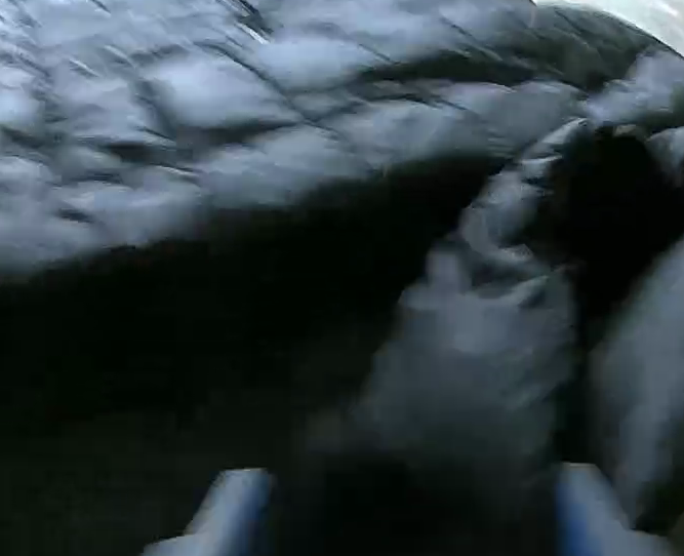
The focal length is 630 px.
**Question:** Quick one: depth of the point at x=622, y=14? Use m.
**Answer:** about 0.62 m

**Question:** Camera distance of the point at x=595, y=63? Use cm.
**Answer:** about 35 cm

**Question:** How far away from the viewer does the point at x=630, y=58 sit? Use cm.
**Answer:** about 36 cm

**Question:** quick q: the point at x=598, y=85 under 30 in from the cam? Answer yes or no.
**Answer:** yes

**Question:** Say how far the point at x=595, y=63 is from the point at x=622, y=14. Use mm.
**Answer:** about 354 mm

